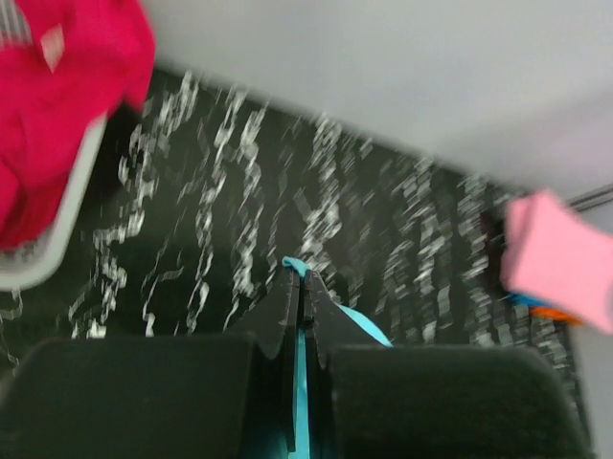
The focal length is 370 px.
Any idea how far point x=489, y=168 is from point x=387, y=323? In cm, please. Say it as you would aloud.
Forty-two centimetres.

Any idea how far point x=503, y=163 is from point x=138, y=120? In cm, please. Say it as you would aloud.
Sixty-eight centimetres.

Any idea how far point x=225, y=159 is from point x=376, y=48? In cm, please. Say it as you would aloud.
Twenty-seven centimetres.

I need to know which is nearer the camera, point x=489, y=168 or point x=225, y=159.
Point x=225, y=159.

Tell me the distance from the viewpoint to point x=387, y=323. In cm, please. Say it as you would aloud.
Fifty-nine centimetres.

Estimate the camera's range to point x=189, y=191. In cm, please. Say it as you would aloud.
Fifty-two centimetres.

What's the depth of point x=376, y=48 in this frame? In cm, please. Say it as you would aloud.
Fifty-one centimetres.

